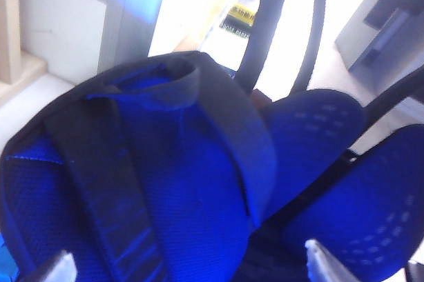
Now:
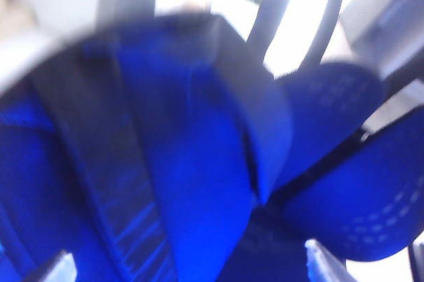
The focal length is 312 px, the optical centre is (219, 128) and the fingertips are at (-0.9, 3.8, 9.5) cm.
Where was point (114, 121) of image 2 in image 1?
[113, 155]
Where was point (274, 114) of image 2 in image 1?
[256, 142]
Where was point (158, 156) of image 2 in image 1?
[155, 185]
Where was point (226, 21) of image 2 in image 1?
[211, 58]
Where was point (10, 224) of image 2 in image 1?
[25, 247]
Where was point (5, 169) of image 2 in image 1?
[20, 196]
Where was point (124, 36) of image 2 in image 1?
[120, 81]
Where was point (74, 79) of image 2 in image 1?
[79, 120]
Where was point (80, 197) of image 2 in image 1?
[84, 223]
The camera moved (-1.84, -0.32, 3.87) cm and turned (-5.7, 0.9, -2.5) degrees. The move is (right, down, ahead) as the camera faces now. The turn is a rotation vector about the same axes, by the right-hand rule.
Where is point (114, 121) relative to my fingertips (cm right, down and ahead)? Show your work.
In image 1: (113, 155)
Lens distortion: small
Without the rotation = (113, 155) rotated by (5.7, -0.9, 2.5) degrees = (107, 119)
Disparity in x = 107 − 114 = -7 px, too small to triangulate
Depth by eye ≈ 23.8 cm
Right of the camera = (x − centre x) × depth / focal length = (114 − 219) × 23.8 / 312 = -8.0 cm
Down from the camera = (y − centre y) × depth / focal length = (121 − 128) × 23.8 / 312 = -0.5 cm
Offset = (right, down, depth) − fingertips = (-8.0, -0.5, 23.8) − (-0.9, 3.8, 9.5) = (-7.1, -4.3, 14.3) cm
Between the fingers? no
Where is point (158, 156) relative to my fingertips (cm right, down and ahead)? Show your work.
In image 1: (155, 185)
Lens distortion: small
Without the rotation = (155, 185) rotated by (5.7, -0.9, 2.5) degrees = (149, 151)
Disparity in x = 149 − 158 = -9 px, too small to triangulate
Depth by eye ≈ 30.3 cm
Right of the camera = (x − centre x) × depth / focal length = (158 − 219) × 30.3 / 312 = -5.9 cm
Down from the camera = (y − centre y) × depth / focal length = (156 − 128) × 30.3 / 312 = 2.7 cm
Offset = (right, down, depth) − fingertips = (-5.9, 2.7, 30.3) − (-0.9, 3.8, 9.5) = (-5.0, -1.1, 20.8) cm
Between the fingers? no
